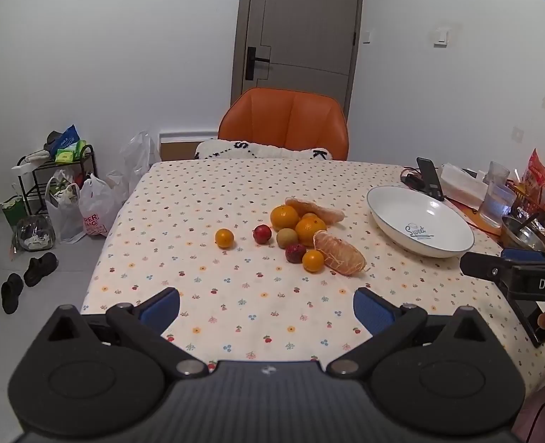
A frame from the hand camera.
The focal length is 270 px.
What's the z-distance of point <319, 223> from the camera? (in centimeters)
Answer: 34.2
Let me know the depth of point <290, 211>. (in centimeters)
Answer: 36.4
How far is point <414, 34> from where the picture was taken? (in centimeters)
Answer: 103.9
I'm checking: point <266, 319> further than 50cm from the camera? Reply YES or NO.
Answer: NO
